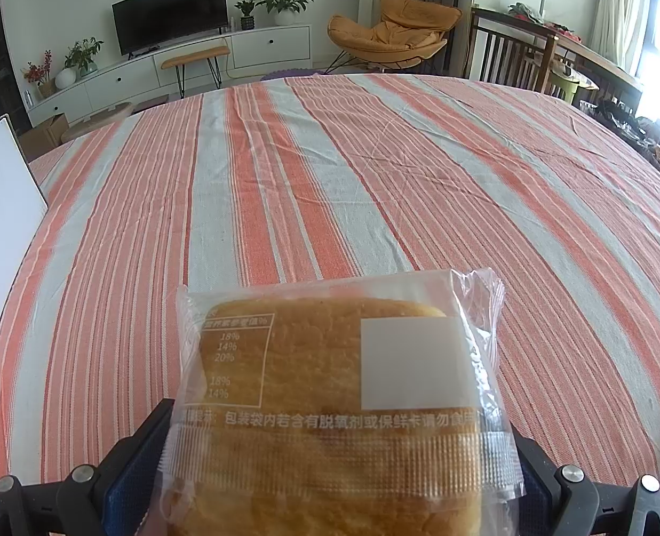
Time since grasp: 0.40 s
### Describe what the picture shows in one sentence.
A black gripper holds a piece of bread in a clear plastic wrapper above a striped cloth, with a living room containing a TV and a tan chair in the background.

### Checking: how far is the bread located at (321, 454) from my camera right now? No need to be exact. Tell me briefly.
60 mm or so.

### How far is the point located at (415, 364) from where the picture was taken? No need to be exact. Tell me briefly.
Close to 73 mm.

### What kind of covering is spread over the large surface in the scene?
A red and pale grey striped cloth

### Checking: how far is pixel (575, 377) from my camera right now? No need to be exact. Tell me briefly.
The camera is 112 mm from pixel (575, 377).

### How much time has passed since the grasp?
0.40 s

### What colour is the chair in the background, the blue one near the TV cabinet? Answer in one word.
Tan

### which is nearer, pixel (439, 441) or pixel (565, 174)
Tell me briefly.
Pixel (439, 441) is nearer the lens.

